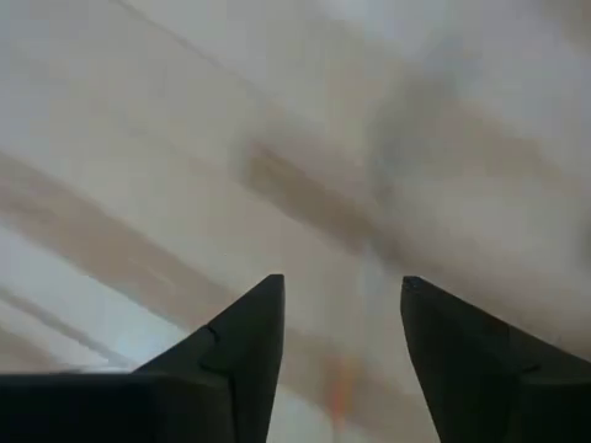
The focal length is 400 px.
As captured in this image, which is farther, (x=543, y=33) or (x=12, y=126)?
(x=12, y=126)

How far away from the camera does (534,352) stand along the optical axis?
0.207 feet

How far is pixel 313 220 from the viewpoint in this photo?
207mm

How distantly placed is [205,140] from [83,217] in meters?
0.097

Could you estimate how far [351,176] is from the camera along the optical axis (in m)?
0.197

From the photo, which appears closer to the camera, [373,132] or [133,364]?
[373,132]

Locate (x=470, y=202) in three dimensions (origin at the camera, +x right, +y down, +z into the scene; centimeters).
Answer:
(8.2, -0.9, 18.3)

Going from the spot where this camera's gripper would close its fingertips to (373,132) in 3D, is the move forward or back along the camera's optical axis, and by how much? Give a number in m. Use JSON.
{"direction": "forward", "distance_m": 0.080}

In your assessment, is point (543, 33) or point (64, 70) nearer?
point (543, 33)

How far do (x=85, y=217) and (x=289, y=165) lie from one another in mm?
135

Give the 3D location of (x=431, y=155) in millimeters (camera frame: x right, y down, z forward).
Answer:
(63, -31, 184)

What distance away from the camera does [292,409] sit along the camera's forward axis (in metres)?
0.234

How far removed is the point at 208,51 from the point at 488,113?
13.9 centimetres

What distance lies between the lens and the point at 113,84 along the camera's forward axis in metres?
0.221

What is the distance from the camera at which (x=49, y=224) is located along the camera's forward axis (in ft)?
0.833

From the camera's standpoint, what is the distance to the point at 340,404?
224 millimetres

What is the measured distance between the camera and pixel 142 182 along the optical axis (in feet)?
0.754

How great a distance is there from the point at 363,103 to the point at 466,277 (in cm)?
9.7

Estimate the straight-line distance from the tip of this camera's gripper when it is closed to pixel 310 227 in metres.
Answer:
0.101

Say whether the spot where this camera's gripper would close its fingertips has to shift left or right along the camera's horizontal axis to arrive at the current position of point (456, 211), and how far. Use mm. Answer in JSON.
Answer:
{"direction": "right", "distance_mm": 63}

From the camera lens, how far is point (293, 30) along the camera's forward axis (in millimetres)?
190

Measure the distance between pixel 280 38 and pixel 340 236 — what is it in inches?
4.01

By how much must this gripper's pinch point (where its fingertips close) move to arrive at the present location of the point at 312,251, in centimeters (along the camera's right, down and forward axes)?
(-0.4, -0.3, 10.2)

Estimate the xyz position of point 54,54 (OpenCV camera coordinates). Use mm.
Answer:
(-136, -94, 227)

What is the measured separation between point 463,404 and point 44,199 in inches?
10.35
